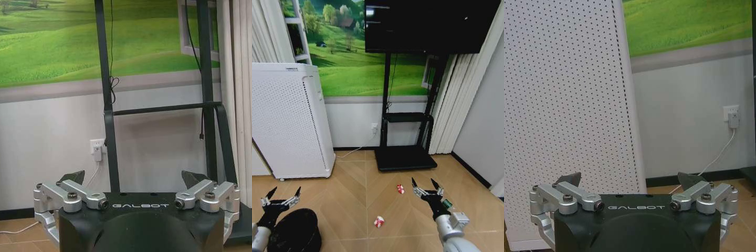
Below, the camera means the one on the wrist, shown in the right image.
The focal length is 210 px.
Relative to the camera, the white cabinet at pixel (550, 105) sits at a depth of 26.4 inches.
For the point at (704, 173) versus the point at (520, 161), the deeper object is the point at (704, 173).
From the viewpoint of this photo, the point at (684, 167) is 48.9 inches away.
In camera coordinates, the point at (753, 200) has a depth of 40.1 inches.
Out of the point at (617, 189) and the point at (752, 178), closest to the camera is the point at (617, 189).
